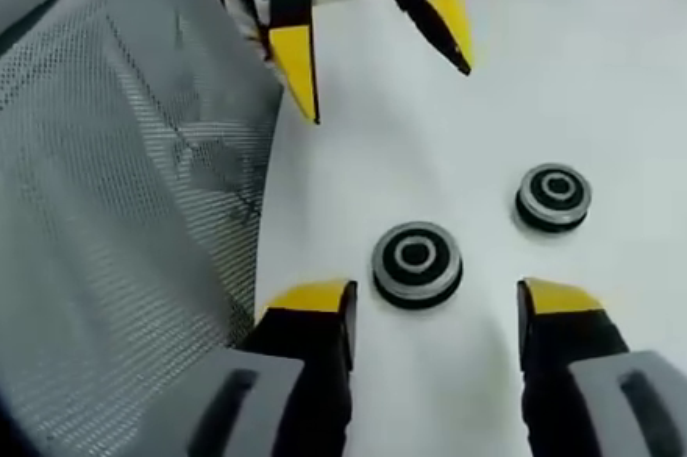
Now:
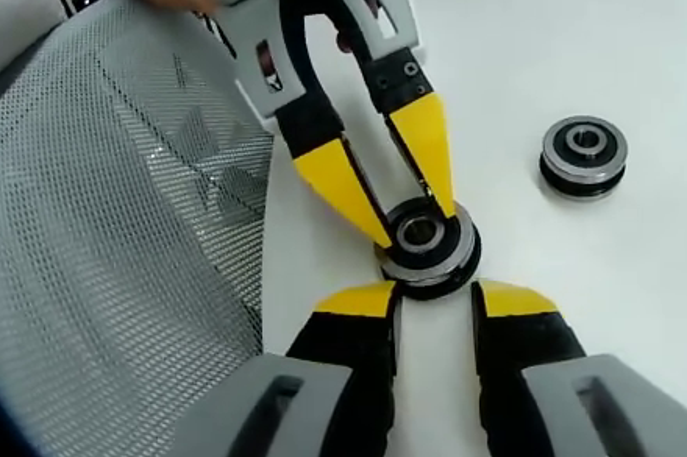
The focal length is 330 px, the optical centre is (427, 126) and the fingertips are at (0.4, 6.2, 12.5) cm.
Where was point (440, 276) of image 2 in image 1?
[425, 293]
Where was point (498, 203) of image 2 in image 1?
[476, 227]
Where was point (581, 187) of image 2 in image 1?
[547, 225]
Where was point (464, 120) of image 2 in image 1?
[455, 147]
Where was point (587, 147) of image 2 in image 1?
[558, 192]
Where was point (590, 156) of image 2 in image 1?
[560, 201]
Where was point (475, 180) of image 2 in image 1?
[458, 203]
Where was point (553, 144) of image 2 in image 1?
[530, 184]
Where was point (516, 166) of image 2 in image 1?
[494, 196]
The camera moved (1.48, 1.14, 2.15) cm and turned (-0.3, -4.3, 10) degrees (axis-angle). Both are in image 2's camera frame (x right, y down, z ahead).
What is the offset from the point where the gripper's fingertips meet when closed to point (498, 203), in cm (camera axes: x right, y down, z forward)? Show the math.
Same point in image 1: (476, 227)
Lens distortion: small
With the camera's turn undone = (476, 227) rotated by (0.3, 4.3, -10) degrees = (518, 214)
Shift in x = 518 − 498 = 20 px
Pixels from centre = 518 − 427 = 91 px
Depth = (focal length × move right − pixels from centre × move ahead) / shift = (330 × 1.48 − 91 × 2.15) / 20 = (488.4 − 195.65) / 20 = 292.75 / 20 = 14.6 cm
Right of the camera ≈ 3.3 cm
Down from the camera ≈ 3.5 cm
Offset = (right, down, depth) − fingertips = (3.3, 3.5, 14.6) − (0.4, 6.2, 12.5) = (2.9, -2.7, 2.1) cm
Would closing now pinch that exact spot? no
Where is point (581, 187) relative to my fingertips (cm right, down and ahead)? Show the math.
Same point in image 1: (547, 225)
Lens distortion: too large to triangulate
Depth ≈ 13.1 cm
Right of the camera ≈ 6.7 cm
Down from the camera ≈ 2.7 cm
Offset = (right, down, depth) − fingertips = (6.7, 2.7, 13.1) − (0.4, 6.2, 12.5) = (6.3, -3.5, 0.6) cm
Would closing now pinch that exact spot? no
